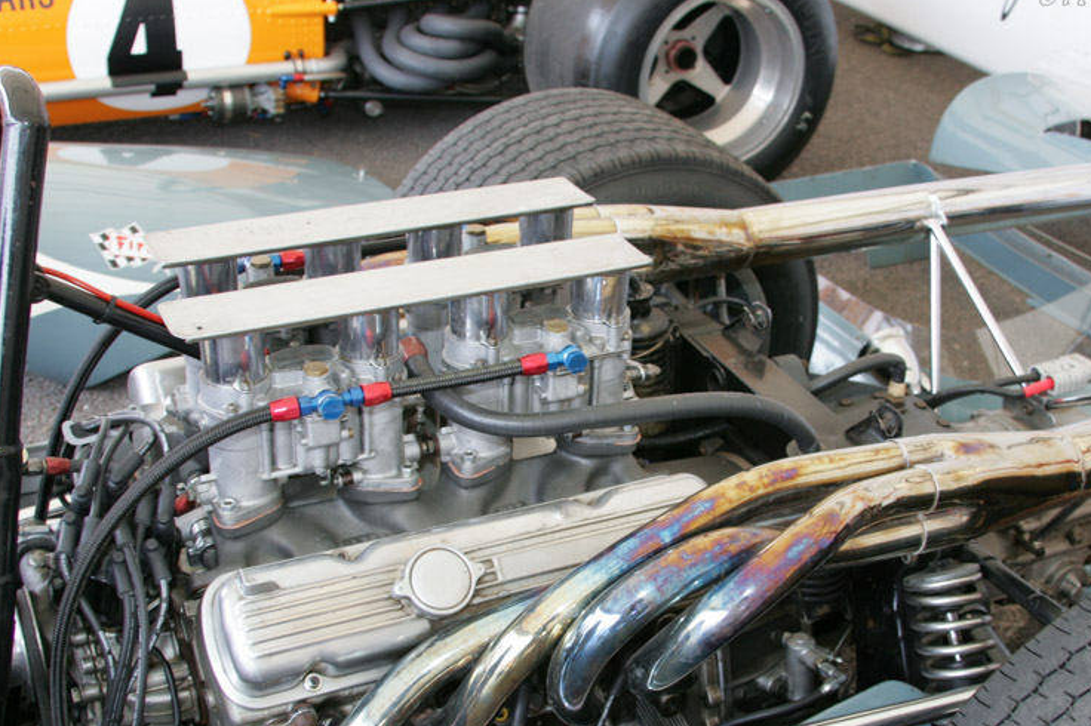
Operator: Let's figure out how wide the coil spring @ 952,624 is.
Robot: 0.08 metres
Operator: which one is more distant the rear tire @ 615,174 or the black rubber hose @ 153,482
Robot: the rear tire
Operator: Looking at this photo, what's the depth of the coil spring @ 952,624?
Robot: 1.83 metres
